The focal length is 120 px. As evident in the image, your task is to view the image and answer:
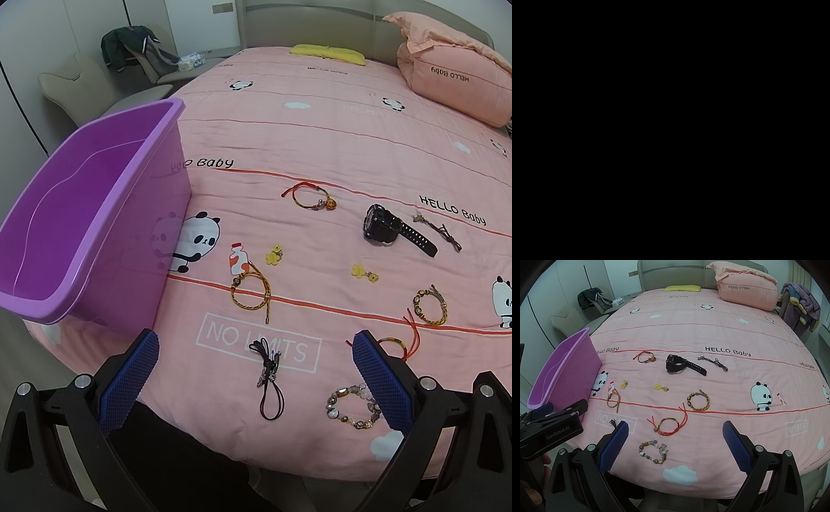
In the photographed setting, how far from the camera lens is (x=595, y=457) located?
60 mm

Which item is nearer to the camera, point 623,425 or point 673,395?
point 623,425

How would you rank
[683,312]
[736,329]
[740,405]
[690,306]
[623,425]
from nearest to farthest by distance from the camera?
[623,425] < [740,405] < [736,329] < [683,312] < [690,306]

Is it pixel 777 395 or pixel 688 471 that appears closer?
pixel 688 471

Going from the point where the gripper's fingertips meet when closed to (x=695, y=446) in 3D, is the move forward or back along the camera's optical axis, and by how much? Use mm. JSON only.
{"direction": "forward", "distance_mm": 127}

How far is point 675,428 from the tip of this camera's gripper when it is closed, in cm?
16.3

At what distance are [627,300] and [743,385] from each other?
1.724 m

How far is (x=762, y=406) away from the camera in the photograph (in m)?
0.289

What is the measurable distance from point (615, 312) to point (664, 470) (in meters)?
1.320

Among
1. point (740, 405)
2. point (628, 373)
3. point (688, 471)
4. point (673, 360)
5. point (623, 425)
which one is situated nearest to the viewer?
point (623, 425)

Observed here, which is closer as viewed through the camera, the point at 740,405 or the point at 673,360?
the point at 740,405

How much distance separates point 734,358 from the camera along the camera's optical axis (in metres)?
0.403

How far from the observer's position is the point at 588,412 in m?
0.334

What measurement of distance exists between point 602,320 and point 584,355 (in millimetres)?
1005

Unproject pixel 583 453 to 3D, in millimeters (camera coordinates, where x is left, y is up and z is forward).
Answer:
(64, -43, 55)

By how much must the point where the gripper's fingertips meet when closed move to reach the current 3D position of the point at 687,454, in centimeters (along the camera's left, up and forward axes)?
(-2.7, -10.8, 12.0)

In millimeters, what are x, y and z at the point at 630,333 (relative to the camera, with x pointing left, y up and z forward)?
(247, 320, 565)

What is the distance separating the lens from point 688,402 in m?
0.314

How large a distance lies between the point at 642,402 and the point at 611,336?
527 mm

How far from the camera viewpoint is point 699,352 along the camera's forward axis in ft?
1.415

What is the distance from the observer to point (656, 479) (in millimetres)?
227

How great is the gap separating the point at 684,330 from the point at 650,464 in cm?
56.1

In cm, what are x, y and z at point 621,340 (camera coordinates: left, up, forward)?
(28.6, 26.9, 53.7)

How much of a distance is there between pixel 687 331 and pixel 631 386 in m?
0.367

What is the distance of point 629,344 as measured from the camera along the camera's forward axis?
1.660 feet

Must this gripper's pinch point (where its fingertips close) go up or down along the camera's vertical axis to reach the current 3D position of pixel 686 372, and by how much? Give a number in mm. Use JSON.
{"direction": "up", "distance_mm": 100}

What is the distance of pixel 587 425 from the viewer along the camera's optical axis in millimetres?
307
